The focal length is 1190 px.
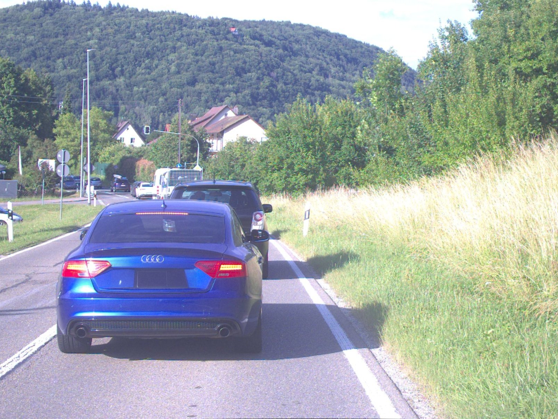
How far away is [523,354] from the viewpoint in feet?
29.3

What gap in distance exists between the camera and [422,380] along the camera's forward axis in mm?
9506

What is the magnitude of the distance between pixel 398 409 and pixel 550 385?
1.06m

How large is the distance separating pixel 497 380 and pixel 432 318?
311cm

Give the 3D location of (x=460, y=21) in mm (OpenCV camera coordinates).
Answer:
(6003, -6166, 39439)

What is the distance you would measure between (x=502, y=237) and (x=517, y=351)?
23.8ft

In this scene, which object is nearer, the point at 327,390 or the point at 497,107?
the point at 327,390

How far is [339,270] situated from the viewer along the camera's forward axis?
67.6 feet

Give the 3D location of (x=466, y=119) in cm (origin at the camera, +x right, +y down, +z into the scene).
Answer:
(523, -250, 3327)

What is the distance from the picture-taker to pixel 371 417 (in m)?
8.03

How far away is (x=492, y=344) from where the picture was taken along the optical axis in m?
9.89

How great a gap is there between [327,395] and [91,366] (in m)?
2.34

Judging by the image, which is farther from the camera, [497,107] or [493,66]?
[493,66]

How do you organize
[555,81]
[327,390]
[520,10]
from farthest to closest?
[520,10]
[555,81]
[327,390]

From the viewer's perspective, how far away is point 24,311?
1442 centimetres

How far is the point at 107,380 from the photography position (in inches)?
372

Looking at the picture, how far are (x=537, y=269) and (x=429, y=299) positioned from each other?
238 cm

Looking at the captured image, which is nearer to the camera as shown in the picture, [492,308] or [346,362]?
[346,362]

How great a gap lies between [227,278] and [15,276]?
10.4 meters

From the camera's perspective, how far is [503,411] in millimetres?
7428

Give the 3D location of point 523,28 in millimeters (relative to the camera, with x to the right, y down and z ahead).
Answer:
(8534, -6256, 41494)

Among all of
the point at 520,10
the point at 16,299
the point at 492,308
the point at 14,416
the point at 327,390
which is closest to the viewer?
the point at 14,416

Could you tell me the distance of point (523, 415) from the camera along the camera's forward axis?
23.4 ft
